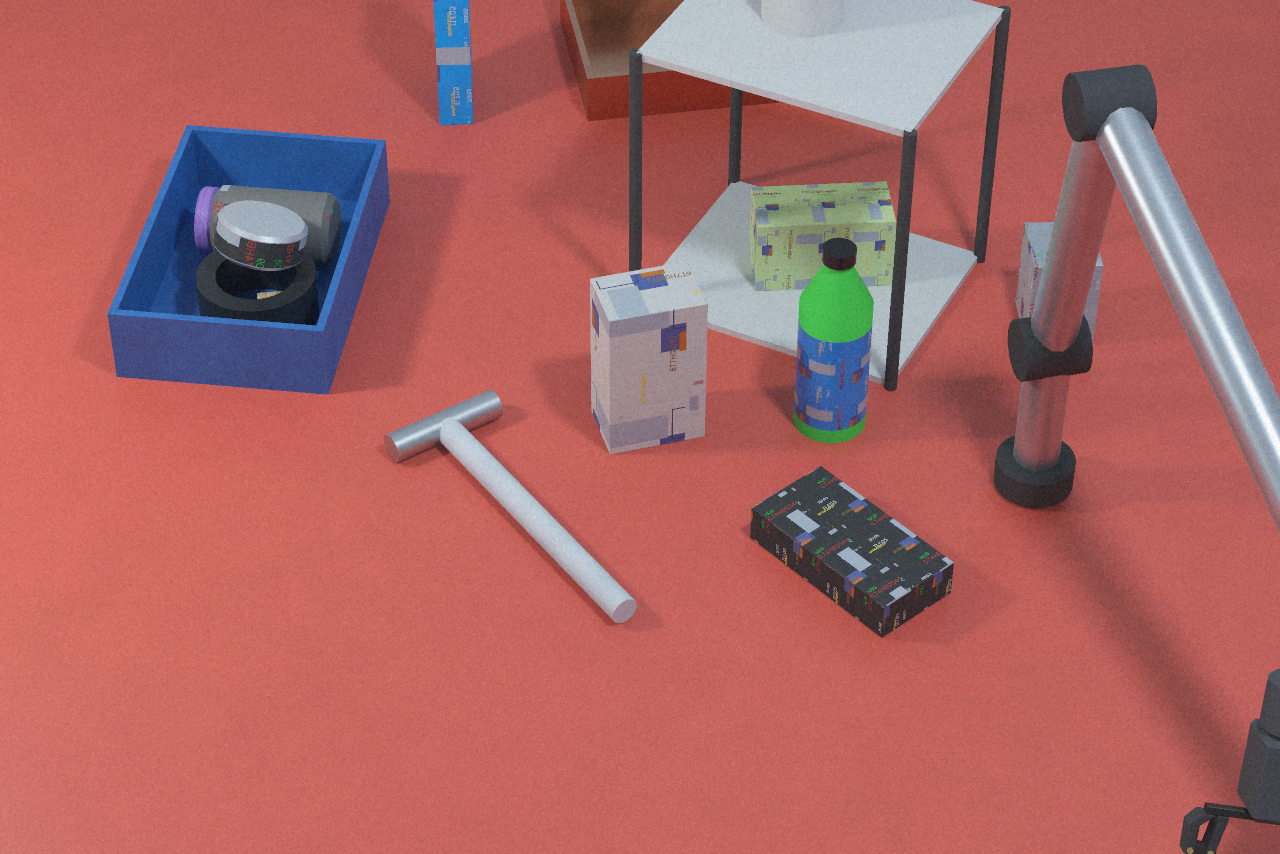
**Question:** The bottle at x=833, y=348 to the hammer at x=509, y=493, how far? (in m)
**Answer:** I'd say 0.31 m.

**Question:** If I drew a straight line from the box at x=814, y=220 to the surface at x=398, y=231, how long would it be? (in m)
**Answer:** Just about 0.42 m.

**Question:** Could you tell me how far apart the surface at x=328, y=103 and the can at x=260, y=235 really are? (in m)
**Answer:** They're about 0.38 m apart.

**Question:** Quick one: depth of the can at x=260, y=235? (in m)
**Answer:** 2.67 m, roughly.

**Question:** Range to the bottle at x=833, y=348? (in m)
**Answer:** Around 2.54 m.

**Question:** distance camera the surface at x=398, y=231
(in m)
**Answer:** Maybe 2.85 m.

